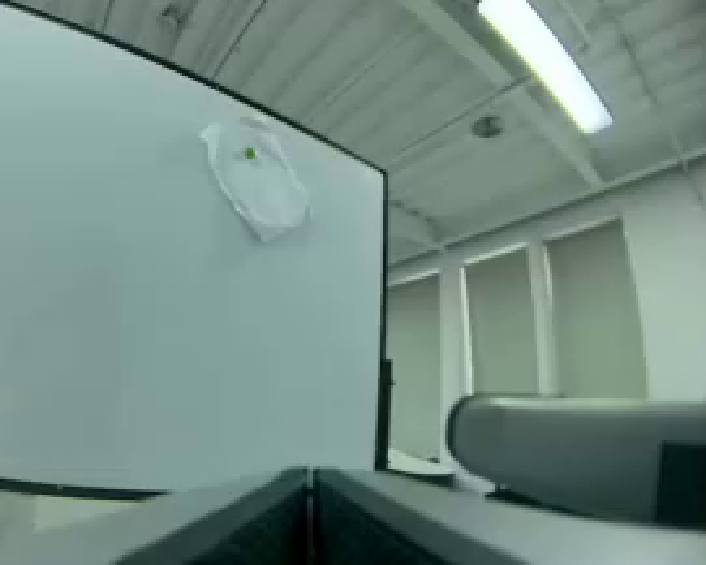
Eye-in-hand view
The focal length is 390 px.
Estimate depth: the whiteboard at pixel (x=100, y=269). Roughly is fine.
About 21 inches
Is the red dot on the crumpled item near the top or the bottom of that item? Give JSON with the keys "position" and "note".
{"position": "top", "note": "The dot is green, not red."}
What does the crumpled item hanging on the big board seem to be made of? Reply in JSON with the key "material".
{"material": "thin, see-through plastic"}
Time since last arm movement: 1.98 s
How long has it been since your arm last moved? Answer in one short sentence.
My arm last moved 1.98 seconds ago.
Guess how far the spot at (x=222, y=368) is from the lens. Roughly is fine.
About 26 inches
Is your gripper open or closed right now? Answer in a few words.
It looks closed.
